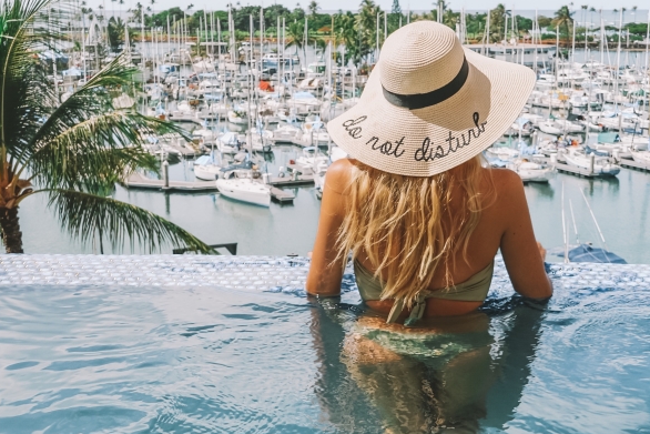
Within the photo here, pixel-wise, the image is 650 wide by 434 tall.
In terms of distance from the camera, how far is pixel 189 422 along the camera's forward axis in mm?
2587

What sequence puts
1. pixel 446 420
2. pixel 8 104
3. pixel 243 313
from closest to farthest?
pixel 446 420
pixel 243 313
pixel 8 104

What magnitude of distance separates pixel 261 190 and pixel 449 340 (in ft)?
107

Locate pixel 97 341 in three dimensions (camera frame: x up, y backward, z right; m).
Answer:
(-0.50, -3.28, -0.91)

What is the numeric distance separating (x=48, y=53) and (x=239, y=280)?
485 centimetres

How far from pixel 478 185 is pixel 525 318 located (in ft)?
2.58

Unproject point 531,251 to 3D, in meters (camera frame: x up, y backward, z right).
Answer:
(-0.12, -2.76, 0.71)

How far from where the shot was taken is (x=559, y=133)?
45549 millimetres

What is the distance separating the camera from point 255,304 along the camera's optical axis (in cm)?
361

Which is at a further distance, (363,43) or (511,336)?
(363,43)

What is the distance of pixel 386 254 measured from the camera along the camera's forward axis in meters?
2.58

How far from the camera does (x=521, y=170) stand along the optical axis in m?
37.6

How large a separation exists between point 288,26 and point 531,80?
73.2 m

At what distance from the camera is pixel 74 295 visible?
390 centimetres

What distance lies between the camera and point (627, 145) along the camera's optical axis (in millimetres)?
42386

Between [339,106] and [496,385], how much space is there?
145ft

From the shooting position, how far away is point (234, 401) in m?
2.68

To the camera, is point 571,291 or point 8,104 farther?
point 8,104

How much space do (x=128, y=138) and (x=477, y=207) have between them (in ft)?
18.9

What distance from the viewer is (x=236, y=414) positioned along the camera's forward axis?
2.60 meters

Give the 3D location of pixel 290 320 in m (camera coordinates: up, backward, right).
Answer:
(-0.42, -3.33, -0.14)

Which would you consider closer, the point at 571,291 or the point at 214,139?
the point at 571,291

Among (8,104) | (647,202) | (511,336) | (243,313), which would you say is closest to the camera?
(511,336)
